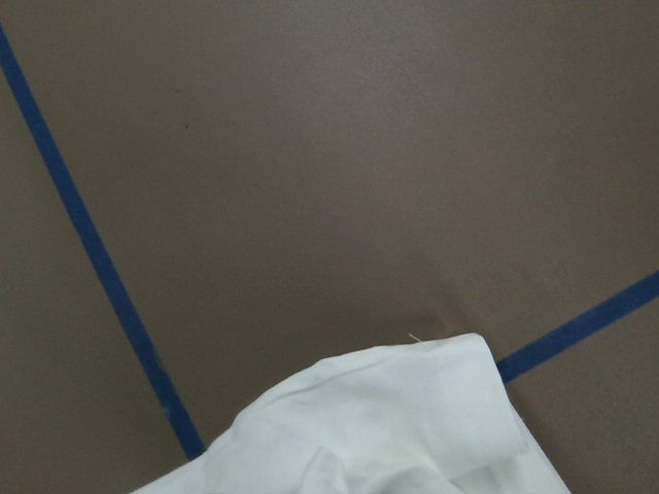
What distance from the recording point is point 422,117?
0.237 meters

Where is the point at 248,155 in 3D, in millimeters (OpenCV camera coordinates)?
(-42, -46, 244)

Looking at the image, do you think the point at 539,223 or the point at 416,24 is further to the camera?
the point at 416,24

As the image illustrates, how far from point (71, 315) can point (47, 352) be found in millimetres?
22

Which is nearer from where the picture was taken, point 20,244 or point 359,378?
point 359,378

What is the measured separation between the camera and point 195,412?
228 mm

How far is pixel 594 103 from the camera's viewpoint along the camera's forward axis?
0.228 metres

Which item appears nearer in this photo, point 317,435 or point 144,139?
point 317,435

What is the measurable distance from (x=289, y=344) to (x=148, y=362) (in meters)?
0.071

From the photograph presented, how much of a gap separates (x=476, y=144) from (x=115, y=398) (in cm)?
21.6

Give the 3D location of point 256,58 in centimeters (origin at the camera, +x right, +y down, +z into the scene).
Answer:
(-3.9, -10.0, 25.3)

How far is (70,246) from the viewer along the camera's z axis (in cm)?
24.9

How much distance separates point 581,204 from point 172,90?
0.214m

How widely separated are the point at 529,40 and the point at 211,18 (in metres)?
0.167

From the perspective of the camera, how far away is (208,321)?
0.234 meters

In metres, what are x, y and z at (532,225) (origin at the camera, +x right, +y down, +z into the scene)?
(0.094, -0.009, 0.223)

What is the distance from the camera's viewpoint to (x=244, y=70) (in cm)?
25.2

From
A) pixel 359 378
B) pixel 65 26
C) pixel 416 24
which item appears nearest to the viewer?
pixel 359 378

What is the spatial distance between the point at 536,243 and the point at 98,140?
23.1 centimetres

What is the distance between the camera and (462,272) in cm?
22.3

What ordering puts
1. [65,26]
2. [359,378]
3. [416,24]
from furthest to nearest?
1. [65,26]
2. [416,24]
3. [359,378]

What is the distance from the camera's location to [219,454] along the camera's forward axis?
0.692 ft

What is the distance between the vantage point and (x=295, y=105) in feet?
0.806
